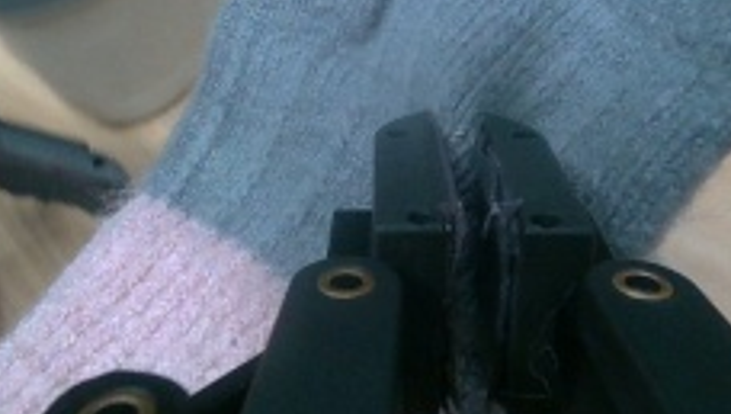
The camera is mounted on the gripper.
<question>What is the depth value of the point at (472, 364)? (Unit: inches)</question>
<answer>Approx. 3.8 in</answer>
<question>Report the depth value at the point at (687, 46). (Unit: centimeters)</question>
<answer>Approx. 10.6 cm</answer>
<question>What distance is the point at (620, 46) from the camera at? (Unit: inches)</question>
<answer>Approx. 4.4 in</answer>
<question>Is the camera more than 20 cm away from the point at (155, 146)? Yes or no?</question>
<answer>Yes</answer>
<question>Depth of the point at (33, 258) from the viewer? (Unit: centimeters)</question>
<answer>Approx. 25.0 cm</answer>
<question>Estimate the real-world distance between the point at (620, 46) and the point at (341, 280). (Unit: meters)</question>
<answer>Approx. 0.066 m</answer>
